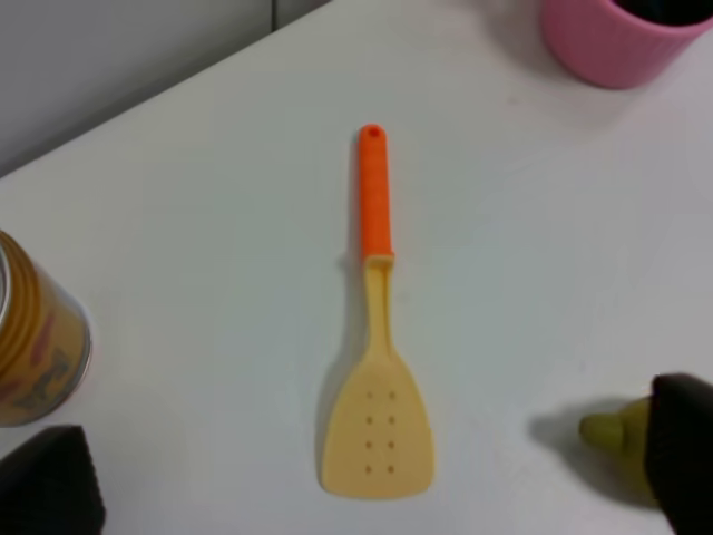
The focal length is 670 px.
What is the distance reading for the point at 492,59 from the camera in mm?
386

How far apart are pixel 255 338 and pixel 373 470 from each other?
0.08m

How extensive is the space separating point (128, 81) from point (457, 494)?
0.938ft

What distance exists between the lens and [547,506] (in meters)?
0.30

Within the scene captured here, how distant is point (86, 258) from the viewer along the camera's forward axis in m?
0.31

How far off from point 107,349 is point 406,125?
0.19 metres

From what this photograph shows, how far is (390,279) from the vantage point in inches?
12.80

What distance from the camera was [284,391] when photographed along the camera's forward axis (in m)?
0.30

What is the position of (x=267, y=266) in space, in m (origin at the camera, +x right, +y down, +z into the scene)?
(-0.045, -0.002, 0.321)

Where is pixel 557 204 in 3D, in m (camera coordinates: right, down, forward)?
(0.103, -0.035, 0.358)

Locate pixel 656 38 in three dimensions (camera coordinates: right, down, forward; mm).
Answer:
(148, -118, 345)

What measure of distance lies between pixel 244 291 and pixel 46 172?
0.11m

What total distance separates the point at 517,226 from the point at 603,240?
0.153ft

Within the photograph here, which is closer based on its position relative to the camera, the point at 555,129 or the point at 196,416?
the point at 196,416

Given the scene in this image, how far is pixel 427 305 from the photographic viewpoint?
322mm

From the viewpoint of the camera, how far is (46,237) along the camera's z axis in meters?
0.32

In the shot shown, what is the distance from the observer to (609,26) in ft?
1.14

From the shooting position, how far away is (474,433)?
30.4 centimetres

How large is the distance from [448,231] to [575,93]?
125 millimetres
